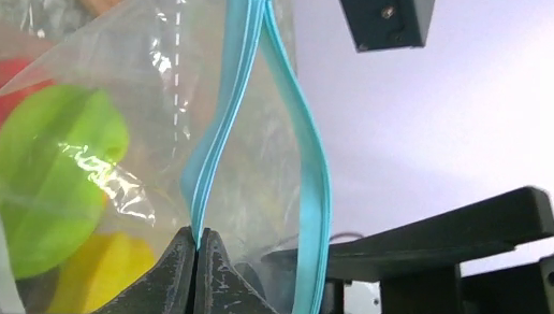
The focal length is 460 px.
The z-distance from the camera to point (245, 250) is 669 millimeters.
In camera coordinates, point (56, 214) has a depth of 199 millimeters.
Between point (529, 8) and point (470, 250), the greater distance from the camera belongs to point (529, 8).
Of point (95, 295) and point (242, 245), the one farther from the camera is point (242, 245).
Looking through the camera, point (321, 1) is about 906 millimeters away.
The segment joining point (56, 214) and point (321, 1) has a length of 796 millimeters.
Taking depth into account, point (95, 295) and point (245, 250) are 452 millimeters apart.
